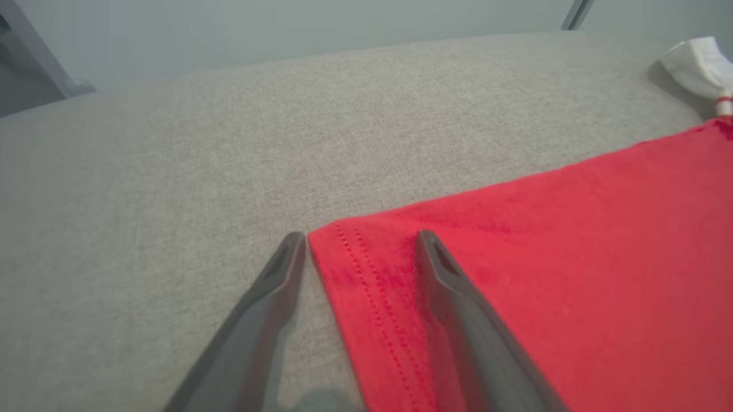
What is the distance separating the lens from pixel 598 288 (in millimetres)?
100

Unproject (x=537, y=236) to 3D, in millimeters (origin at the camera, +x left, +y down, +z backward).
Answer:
(-69, 15, -112)

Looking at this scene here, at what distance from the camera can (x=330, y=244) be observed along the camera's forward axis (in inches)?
4.25

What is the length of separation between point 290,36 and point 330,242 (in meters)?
0.45

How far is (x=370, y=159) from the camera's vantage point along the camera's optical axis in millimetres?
145

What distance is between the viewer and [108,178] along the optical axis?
0.451ft

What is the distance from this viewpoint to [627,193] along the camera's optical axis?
4.99 inches

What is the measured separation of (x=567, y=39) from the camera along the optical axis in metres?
0.26

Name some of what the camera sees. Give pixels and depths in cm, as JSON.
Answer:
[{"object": "garment", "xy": [573, 258], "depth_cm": 10.7}]

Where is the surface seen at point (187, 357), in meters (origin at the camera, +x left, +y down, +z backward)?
(0.057, 0.052, -0.090)

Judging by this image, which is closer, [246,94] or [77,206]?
[77,206]

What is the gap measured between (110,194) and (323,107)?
0.12m

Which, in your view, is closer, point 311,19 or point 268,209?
point 268,209

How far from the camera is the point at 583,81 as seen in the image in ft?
0.66

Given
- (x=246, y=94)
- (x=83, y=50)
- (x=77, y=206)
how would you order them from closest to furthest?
(x=77, y=206)
(x=246, y=94)
(x=83, y=50)

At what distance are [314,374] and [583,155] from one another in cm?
16.6

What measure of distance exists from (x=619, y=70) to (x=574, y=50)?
0.139ft

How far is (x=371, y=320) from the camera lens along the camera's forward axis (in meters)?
0.09
